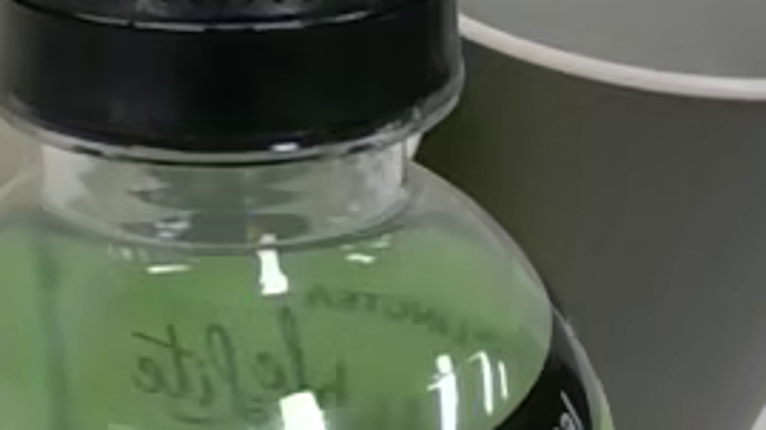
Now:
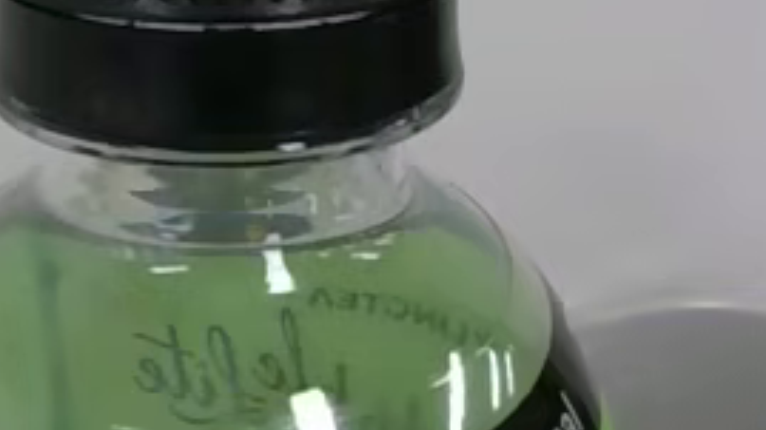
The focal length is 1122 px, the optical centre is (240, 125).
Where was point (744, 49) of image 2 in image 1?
out of view
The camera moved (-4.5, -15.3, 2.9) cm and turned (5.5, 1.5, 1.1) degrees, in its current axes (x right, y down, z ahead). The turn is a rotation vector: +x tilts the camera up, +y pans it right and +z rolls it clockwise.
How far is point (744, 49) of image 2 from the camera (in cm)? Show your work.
In image 1: out of view, so can't triangulate
Depth by eye ≈ 39.6 cm
